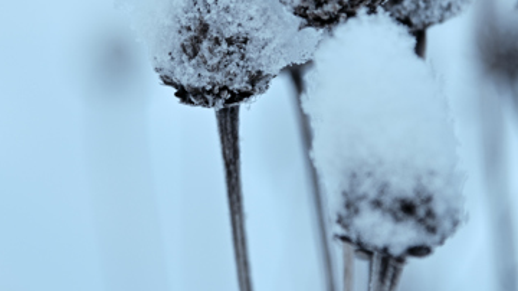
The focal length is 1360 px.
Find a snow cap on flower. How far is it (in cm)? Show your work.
Position in the image: (384, 141)
Edge pixels: (353, 20), (415, 252)
Apparent size = √((415 - 353)² + (252 - 20)²) = 240 px
True size ≈ 2.4 cm
Distance = focal length · true size / apparent size = 1360 · 2.4 / 240 = 13.6 cm
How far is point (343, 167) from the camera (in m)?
0.14
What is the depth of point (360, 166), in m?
0.13
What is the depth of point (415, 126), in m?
0.13
